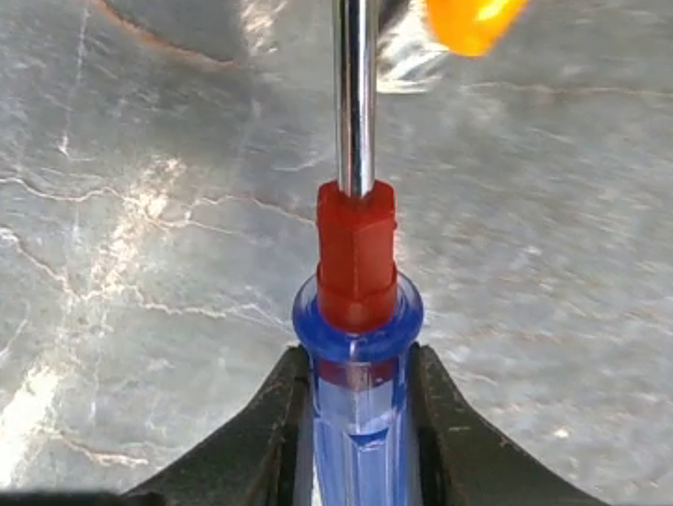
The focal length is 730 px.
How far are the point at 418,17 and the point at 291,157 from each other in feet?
0.15

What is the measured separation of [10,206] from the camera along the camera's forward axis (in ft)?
0.56

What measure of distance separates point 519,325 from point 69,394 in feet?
0.46

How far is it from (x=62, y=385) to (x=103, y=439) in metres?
0.02

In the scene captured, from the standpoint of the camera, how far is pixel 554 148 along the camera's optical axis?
207 mm

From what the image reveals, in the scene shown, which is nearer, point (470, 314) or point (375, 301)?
point (375, 301)

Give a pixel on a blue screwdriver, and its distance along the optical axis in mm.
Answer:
(357, 275), 117 mm

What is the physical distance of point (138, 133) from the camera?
6.68 inches

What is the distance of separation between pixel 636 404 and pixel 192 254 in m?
0.20

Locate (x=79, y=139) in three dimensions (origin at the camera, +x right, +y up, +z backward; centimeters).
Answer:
(-5.7, 2.5, -16.6)

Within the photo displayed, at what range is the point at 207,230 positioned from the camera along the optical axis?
0.617 feet

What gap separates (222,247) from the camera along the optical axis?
0.19m

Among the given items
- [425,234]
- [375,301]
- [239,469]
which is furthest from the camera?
[425,234]

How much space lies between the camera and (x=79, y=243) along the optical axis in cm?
18.0

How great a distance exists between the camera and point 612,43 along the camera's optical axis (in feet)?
0.64

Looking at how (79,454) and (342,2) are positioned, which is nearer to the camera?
(342,2)

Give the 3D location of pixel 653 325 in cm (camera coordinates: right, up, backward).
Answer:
(11.7, -2.7, -26.4)

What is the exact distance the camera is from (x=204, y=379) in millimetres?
214
